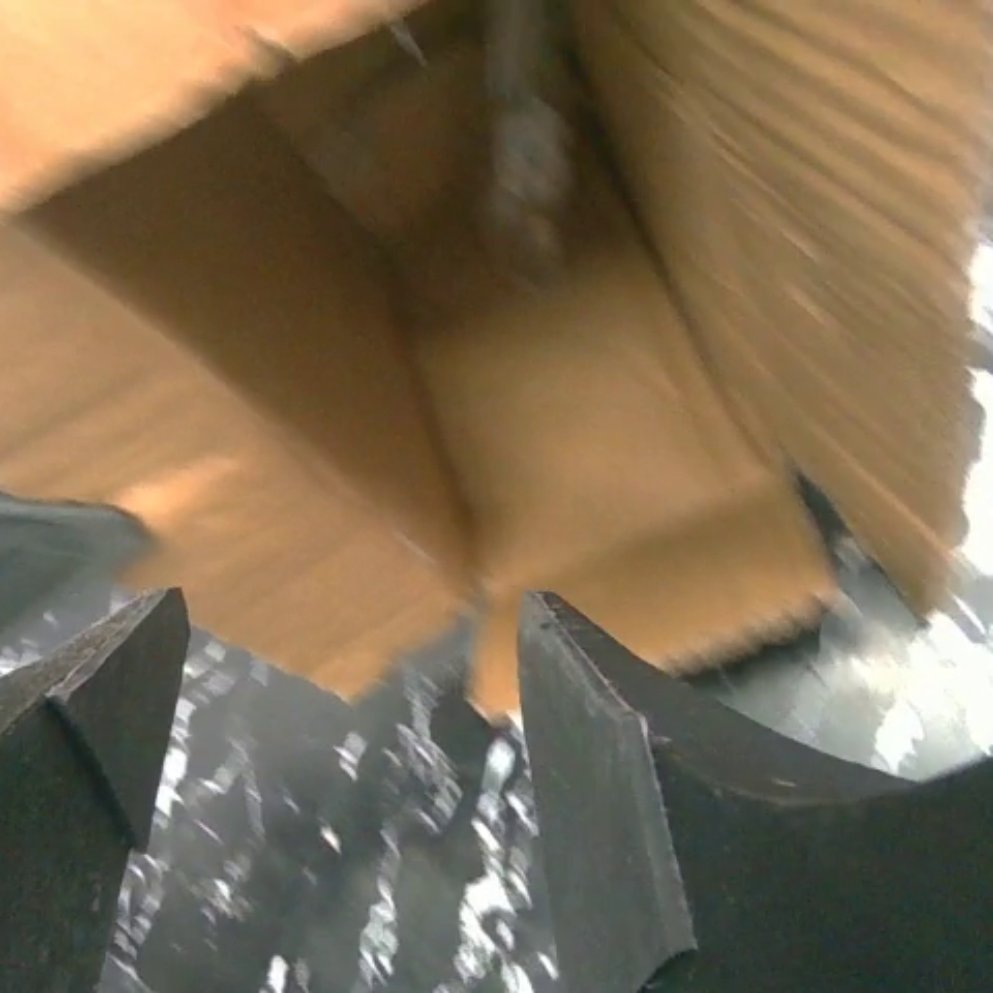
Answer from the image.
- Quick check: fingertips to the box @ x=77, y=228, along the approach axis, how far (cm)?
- 8.0 cm.
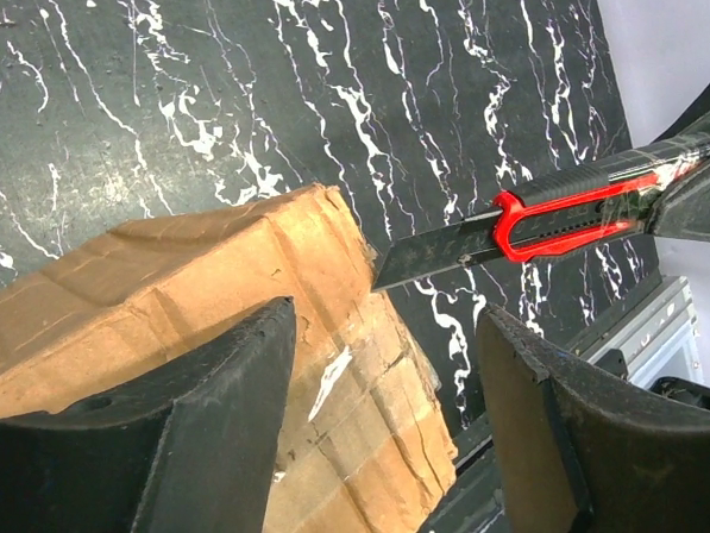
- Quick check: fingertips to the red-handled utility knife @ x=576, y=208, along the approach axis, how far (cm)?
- 4.9 cm.
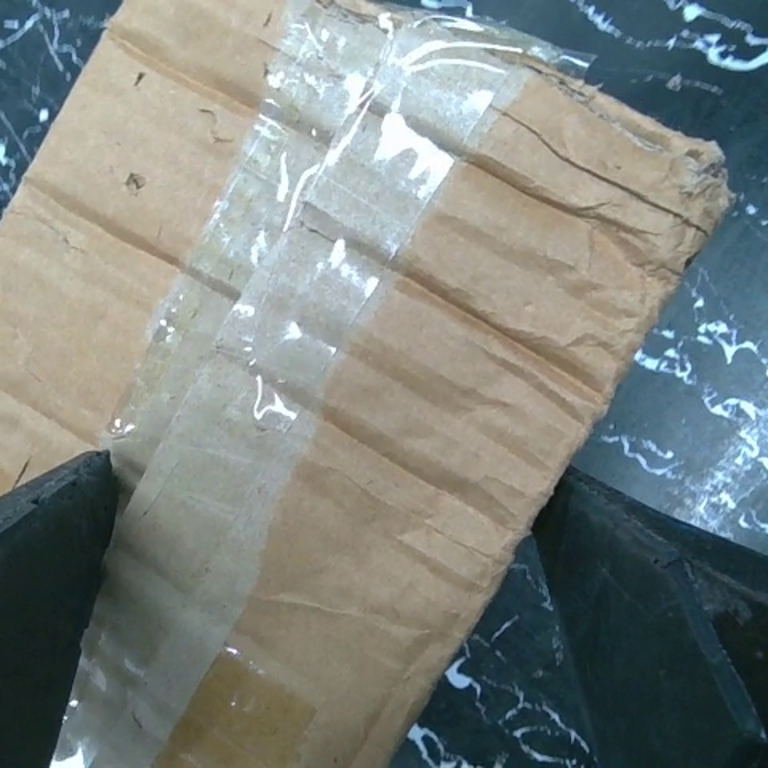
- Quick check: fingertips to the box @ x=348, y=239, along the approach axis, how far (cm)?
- 2.0 cm.
